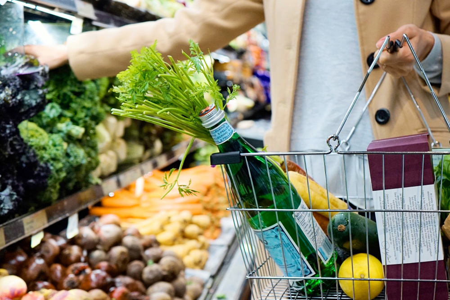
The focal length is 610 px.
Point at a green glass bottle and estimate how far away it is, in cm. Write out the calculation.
Position in the image: (274, 224)
Endpoints: (207, 107), (326, 288)
Span in pixels = sqrt((326 - 207)**2 + (288 - 107)**2) = 217 px
Actual span ~ 27.9 cm
Distance from the camera = focal length * actual span / span in pixels = 610 * 27.9 / 217 = 78.4 cm
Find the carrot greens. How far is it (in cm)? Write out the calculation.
Position in the image: (171, 96)
Endpoints: (149, 47), (195, 191)
Span in pixels = sqrt((195 - 149)**2 + (191 - 47)**2) = 151 px
Actual span ~ 18.4 cm
Distance from the camera = focal length * actual span / span in pixels = 610 * 18.4 / 151 = 74.3 cm
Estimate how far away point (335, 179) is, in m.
1.10
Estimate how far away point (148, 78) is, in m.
0.74
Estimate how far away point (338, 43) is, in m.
1.12
